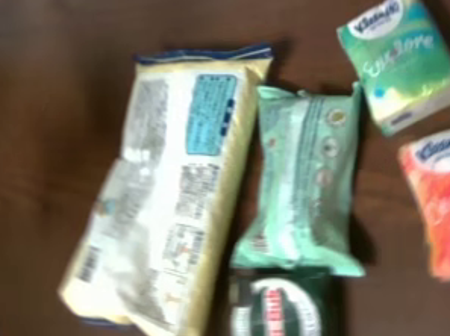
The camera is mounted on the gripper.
Input: Is the packet at [140, 277] closer to the image's left edge than to its right edge?
Output: Yes.
Input: In a swap of the packet at [140, 277] and the pale green pouch at [294, 236], is the pale green pouch at [294, 236]'s trip across the image toward the left or right?
Output: Left.
